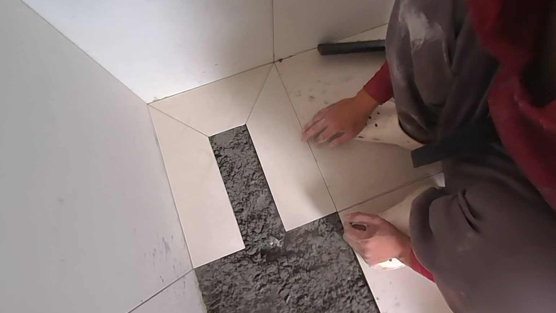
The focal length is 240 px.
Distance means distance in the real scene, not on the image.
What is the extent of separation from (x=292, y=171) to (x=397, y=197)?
0.258 metres

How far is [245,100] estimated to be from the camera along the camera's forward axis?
0.633m

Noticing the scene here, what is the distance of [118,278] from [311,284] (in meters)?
0.395

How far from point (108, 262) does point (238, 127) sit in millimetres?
391

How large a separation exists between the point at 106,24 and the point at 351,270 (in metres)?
0.676

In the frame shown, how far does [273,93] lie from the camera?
63.7cm

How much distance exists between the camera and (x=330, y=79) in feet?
2.121

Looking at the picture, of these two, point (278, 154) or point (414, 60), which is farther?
point (278, 154)

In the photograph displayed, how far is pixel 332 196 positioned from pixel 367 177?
99mm

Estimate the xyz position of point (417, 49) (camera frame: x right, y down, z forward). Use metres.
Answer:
(0.176, -0.135, 0.305)

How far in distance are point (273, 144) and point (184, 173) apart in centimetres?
23.0

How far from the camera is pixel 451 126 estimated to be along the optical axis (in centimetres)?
38.6

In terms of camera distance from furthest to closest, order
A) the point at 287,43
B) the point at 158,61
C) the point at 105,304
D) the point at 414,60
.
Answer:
the point at 287,43 → the point at 158,61 → the point at 105,304 → the point at 414,60

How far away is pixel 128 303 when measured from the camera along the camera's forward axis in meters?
0.448

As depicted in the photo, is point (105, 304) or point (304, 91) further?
point (304, 91)

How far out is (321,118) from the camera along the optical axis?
568 millimetres

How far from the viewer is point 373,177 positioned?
0.595m

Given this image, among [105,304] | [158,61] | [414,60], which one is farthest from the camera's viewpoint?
[158,61]

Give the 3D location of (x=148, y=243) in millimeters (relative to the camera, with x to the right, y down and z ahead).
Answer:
(-274, 184, 508)

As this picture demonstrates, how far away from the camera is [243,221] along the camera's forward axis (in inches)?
22.64

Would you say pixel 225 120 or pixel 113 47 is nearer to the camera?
pixel 113 47

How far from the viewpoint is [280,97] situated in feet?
2.081

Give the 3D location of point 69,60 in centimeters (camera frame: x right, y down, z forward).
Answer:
(-35.7, -16.5, 41.2)
